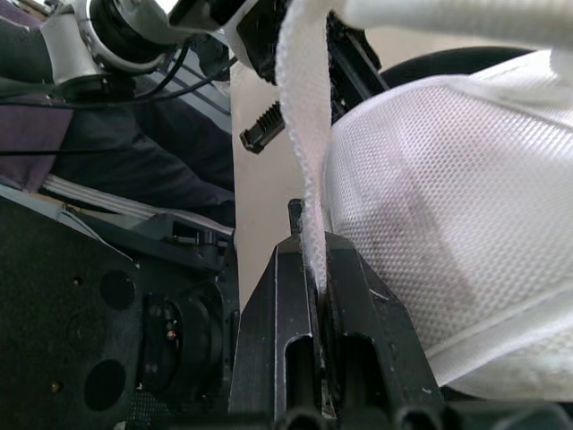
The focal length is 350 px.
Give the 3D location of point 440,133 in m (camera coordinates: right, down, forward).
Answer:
(0.042, -0.023, 0.097)

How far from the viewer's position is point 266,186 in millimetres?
247

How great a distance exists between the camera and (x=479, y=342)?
0.066 m

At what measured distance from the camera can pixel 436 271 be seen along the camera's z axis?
0.256 feet

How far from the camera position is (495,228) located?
0.074 meters

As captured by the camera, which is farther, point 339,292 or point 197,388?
point 197,388

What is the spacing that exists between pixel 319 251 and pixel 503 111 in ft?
0.205

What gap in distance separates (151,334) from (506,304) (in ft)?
0.873

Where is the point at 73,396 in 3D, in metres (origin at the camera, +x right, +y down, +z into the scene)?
(-0.130, 0.109, 0.212)

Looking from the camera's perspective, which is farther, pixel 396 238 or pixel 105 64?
pixel 105 64

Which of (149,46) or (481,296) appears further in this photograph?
(149,46)

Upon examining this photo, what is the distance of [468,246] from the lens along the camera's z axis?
0.247 ft

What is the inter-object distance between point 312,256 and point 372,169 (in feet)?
0.146

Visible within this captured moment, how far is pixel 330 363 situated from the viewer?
2.45 inches

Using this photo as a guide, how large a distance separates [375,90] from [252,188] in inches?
5.65

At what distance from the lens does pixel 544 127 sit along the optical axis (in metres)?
0.082

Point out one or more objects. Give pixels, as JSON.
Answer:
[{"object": "white strap", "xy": [312, 150]}]

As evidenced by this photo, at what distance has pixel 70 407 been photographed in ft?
0.685
